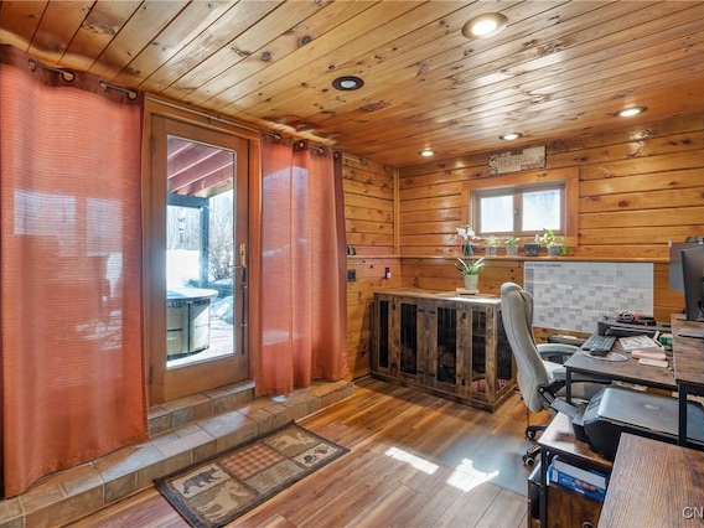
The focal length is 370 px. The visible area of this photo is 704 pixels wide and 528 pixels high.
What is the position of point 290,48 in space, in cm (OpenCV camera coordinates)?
(-31, -109, 186)

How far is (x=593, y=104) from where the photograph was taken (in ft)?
8.57

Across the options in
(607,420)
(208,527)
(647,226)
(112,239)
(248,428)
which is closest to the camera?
(607,420)

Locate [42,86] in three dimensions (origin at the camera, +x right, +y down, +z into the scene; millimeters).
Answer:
(-1631, -936, 1872)

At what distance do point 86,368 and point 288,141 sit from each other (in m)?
2.16

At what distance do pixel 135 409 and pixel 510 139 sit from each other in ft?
11.8

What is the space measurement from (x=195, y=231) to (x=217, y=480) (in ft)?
5.48

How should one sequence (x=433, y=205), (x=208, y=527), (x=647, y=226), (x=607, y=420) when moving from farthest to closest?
1. (x=433, y=205)
2. (x=647, y=226)
3. (x=208, y=527)
4. (x=607, y=420)

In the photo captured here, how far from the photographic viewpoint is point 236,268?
2948 millimetres

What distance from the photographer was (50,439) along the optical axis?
6.26 ft

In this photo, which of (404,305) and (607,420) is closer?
(607,420)

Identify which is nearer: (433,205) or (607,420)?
(607,420)

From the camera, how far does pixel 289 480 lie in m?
2.16

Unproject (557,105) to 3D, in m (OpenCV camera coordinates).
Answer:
(1.42, -1.10, 2.63)

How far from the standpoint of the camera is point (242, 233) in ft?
9.76

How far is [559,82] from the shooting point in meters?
2.27

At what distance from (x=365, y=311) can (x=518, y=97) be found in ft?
7.82

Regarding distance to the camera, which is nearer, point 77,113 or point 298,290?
point 77,113

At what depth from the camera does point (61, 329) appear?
1.93 meters

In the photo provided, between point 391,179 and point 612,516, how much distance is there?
385cm

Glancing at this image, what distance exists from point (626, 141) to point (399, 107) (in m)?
1.94

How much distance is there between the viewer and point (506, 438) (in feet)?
8.91

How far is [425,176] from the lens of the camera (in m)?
4.21
